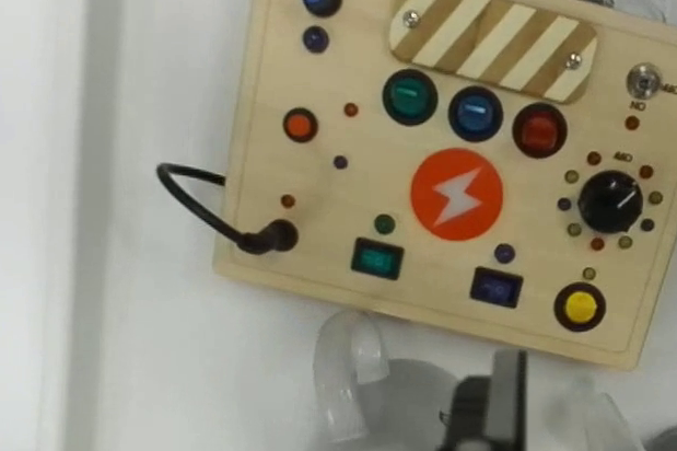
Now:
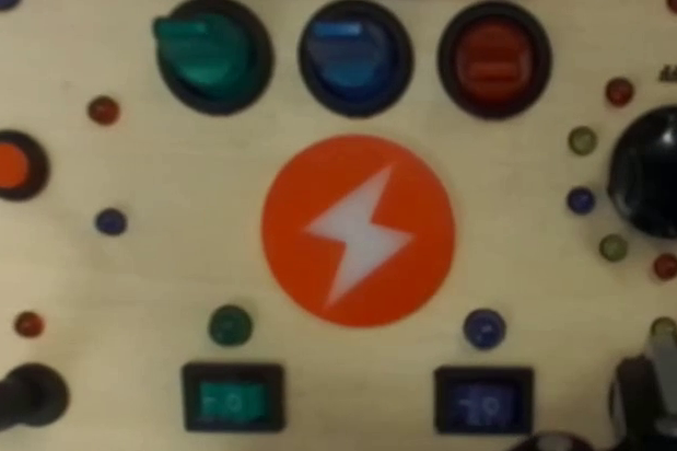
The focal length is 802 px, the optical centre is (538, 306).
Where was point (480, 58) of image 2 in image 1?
[534, 129]
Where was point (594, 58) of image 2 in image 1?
[586, 140]
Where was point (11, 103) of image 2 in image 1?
[307, 96]
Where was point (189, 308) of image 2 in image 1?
[366, 211]
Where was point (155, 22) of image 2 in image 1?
[388, 77]
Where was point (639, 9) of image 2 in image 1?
[612, 123]
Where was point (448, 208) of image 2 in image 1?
[502, 193]
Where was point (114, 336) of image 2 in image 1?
[327, 216]
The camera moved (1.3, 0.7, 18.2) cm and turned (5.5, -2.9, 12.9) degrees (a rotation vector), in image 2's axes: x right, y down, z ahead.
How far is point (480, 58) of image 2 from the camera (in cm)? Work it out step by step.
In image 1: (534, 129)
Lens distortion: small
Corrected for the turn = (534, 129) rotated by (-5.5, 2.9, -12.9) degrees = (544, 208)
Shift in y = 208 - 58 = 150 px
Pixels from centre = 208 - 306 = -98 px
Depth = (focal length * move down - pixels from centre * move ahead) / shift = (802 * 0.7 - (-98) * 18.2) / 150 = (561.4 - (-1783.6)) / 150 = 2345 / 150 = 15.6 cm
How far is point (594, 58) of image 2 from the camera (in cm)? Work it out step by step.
In image 1: (586, 140)
Lens distortion: small
Corrected for the turn = (586, 140) rotated by (-5.5, 2.9, -12.9) degrees = (596, 207)
Shift in y = 207 - 58 = 149 px
Pixels from centre = 207 - 306 = -99 px
Depth = (focal length * move down - pixels from centre * move ahead) / shift = (802 * 0.7 - (-99) * 18.2) / 149 = (561.4 - (-1801.8)) / 149 = 2363.2 / 149 = 15.9 cm
